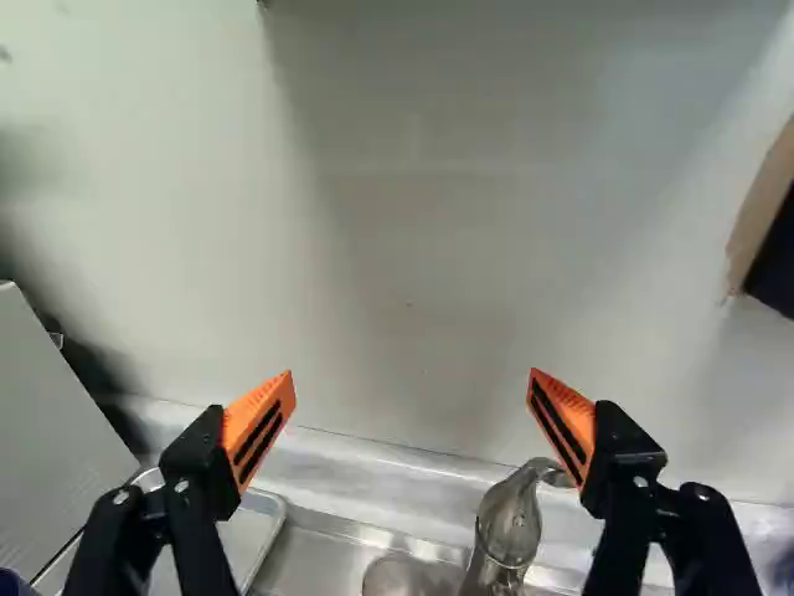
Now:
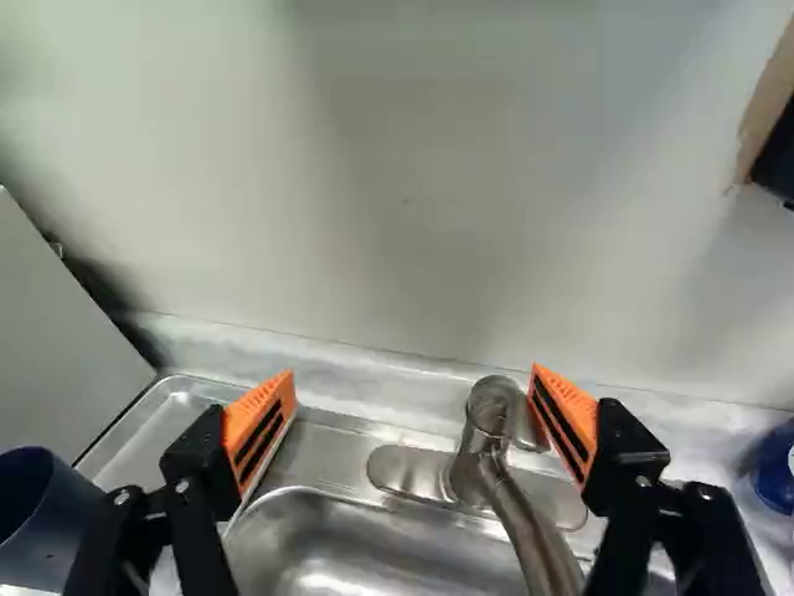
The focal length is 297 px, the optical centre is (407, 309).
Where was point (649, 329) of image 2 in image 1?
[662, 429]
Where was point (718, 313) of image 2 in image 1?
[731, 414]
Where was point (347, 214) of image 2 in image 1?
[350, 313]
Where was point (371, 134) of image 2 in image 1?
[375, 247]
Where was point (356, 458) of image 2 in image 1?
[350, 574]
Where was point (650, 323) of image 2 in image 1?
[662, 423]
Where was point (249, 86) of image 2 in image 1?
[264, 205]
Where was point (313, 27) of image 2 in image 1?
[324, 162]
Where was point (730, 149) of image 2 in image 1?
[720, 266]
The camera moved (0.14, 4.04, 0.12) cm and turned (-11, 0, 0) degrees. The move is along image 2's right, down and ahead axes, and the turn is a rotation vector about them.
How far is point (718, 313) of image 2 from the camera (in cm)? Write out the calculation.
In image 1: (731, 414)
Lens distortion: too large to triangulate
Estimated depth ≈ 27.4 cm
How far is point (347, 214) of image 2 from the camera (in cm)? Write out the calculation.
In image 1: (350, 313)
Lens distortion: small
With the camera's turn undone = (350, 313) rotated by (11, 0, 0) degrees = (349, 255)
Disparity in y = 255 - 214 = 41 px
Pixels from centre = 255 - 309 = -54 px
Depth = (focal length * move down - pixels from centre * move ahead) / disparity = (297 * 4.04 - (-54) * 0.12) / 41 = (1199.88 - (-6.48)) / 41 = 1206.36 / 41 = 29.4 cm
